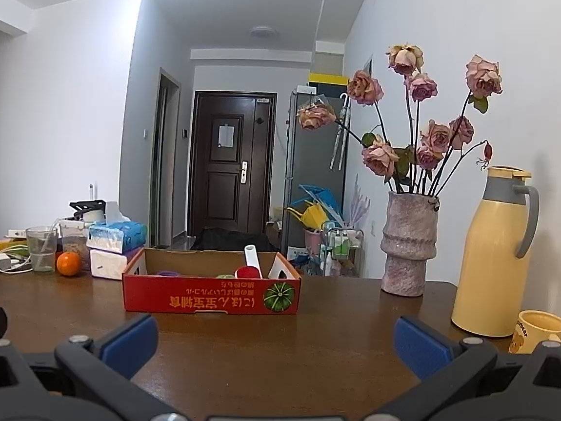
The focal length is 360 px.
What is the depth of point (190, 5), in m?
3.15
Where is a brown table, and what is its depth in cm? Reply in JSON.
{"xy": [325, 318], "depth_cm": 66.8}
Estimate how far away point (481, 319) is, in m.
0.58
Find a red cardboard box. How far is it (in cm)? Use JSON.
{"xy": [210, 294], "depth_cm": 63.9}
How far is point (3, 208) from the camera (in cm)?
294.2
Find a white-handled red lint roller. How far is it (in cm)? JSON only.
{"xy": [249, 264], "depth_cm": 79.4}
